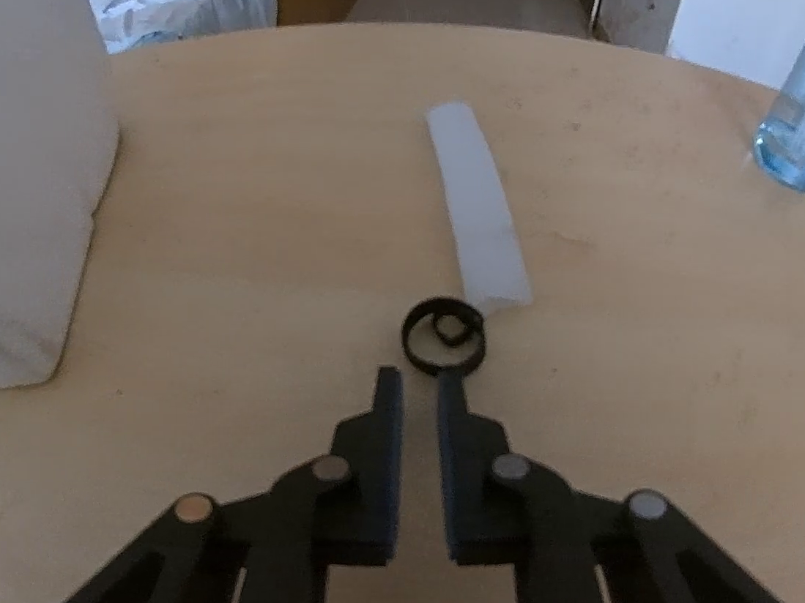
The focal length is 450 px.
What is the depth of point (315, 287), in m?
0.157
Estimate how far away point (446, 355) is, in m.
0.138
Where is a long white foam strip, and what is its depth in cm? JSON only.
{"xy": [496, 281], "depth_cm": 15.1}
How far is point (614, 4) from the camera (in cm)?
157.5
